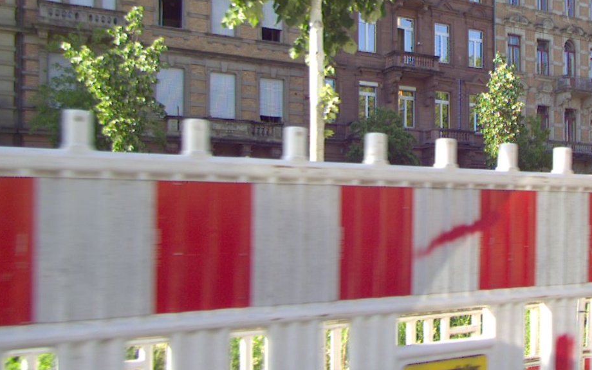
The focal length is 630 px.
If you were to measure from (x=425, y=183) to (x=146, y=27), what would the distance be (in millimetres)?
33383

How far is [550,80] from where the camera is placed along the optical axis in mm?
37463

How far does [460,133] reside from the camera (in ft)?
111

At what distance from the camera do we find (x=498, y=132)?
17.2 m

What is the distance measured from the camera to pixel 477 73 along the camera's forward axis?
35.2m

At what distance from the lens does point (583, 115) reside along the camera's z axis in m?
38.3

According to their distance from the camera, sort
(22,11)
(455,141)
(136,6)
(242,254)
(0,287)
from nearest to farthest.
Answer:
1. (22,11)
2. (136,6)
3. (0,287)
4. (242,254)
5. (455,141)

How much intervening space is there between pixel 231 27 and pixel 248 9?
0.17ft

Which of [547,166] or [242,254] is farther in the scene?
[547,166]

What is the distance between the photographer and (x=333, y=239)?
1.70m

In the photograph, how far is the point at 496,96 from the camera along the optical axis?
56.9 ft

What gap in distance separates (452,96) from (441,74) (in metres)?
1.44

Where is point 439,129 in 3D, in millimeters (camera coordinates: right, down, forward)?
(8036, -2996, 34491)

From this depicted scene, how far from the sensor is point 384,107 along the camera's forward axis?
2759 cm

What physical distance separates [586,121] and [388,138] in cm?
1931

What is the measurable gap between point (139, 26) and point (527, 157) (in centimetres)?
3115

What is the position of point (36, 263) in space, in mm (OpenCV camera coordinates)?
(-4248, 1268, 11334)

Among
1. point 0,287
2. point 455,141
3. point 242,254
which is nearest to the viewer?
point 0,287

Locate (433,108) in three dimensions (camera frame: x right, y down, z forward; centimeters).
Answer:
(759, -404, 3423)

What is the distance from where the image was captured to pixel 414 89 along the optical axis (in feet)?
111

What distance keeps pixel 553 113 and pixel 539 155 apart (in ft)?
28.7

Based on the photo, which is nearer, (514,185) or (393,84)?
(393,84)

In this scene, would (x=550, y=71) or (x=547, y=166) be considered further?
(x=550, y=71)
